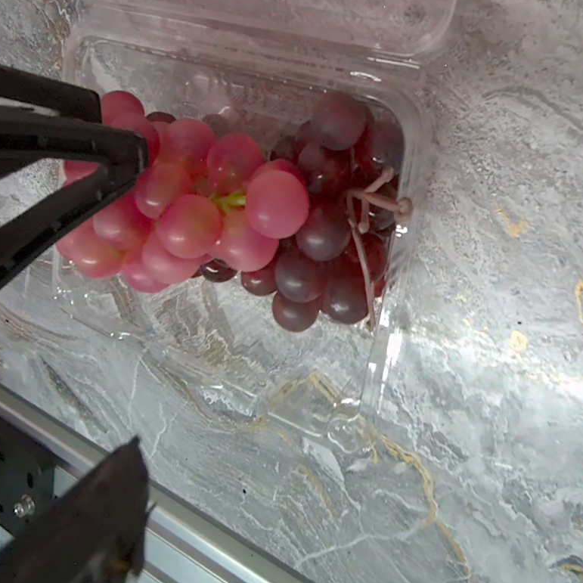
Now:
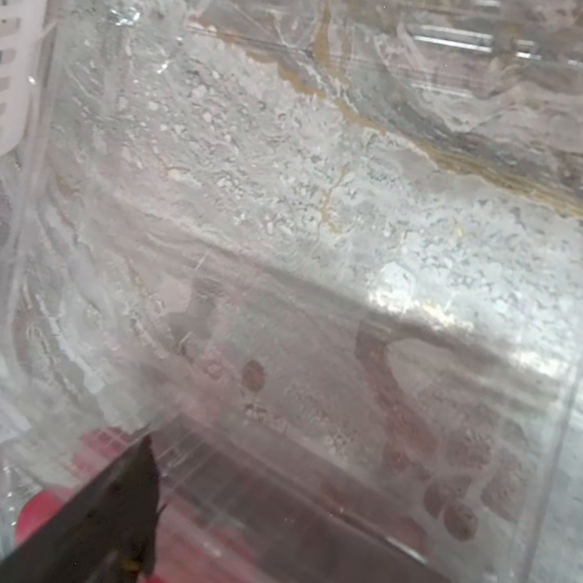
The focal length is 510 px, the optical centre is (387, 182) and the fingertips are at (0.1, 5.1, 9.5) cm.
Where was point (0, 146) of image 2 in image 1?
out of view
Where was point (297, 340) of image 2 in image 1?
[309, 2]
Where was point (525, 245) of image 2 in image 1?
out of view
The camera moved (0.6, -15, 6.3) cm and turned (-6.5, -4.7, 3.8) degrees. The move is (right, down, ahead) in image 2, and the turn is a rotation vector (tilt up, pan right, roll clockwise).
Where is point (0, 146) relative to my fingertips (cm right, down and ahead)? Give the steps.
Match in image 1: out of view, so can't triangulate
Depth by eye ≈ 18.9 cm
Right of the camera = (x - centre x) · depth / focal length = (0 - 387) · 18.9 / 510 = -14.3 cm
Down from the camera = (y - centre y) · depth / focal length = (146 - 182) · 18.9 / 510 = -1.3 cm
Offset = (right, down, depth) - fingertips = (-14.3, -1.3, 18.9) - (0.1, 5.1, 9.5) = (-14.4, -6.4, 9.4) cm
Would closing now pinch that exact spot? no
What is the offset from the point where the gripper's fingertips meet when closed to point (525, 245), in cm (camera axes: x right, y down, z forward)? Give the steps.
Match in image 1: out of view, so can't triangulate
Depth by eye ≈ 12.3 cm
Right of the camera = (x - centre x) · depth / focal length = (525 - 387) · 12.3 / 510 = 3.3 cm
Down from the camera = (y - centre y) · depth / focal length = (245 - 182) · 12.3 / 510 = 1.5 cm
Offset = (right, down, depth) - fingertips = (3.3, 1.5, 12.3) - (0.1, 5.1, 9.5) = (3.2, -3.6, 2.8) cm
Would closing now pinch that exact spot? no
